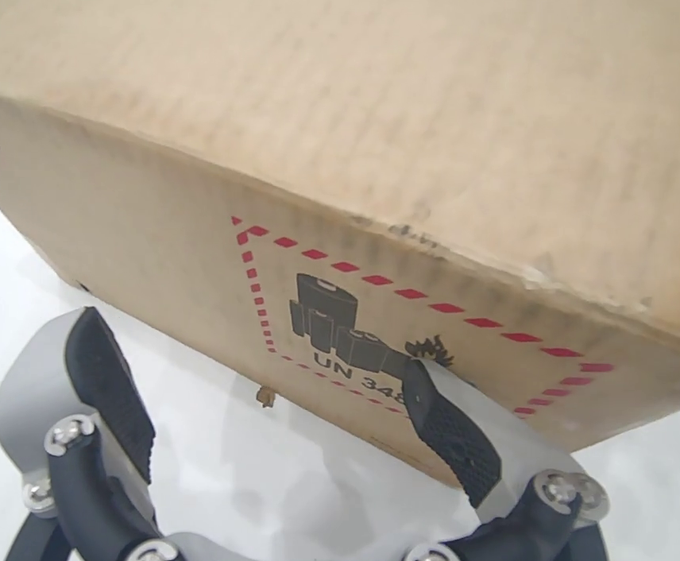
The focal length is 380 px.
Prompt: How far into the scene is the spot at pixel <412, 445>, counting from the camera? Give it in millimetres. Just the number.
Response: 176

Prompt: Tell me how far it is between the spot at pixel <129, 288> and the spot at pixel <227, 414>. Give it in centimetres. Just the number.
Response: 9.1

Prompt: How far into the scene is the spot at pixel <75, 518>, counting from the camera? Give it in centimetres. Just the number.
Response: 6.0

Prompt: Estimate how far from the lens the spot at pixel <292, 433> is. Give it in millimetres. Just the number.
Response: 208

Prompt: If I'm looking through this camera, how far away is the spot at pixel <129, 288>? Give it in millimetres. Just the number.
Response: 191

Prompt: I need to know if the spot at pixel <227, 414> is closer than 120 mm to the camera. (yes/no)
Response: No

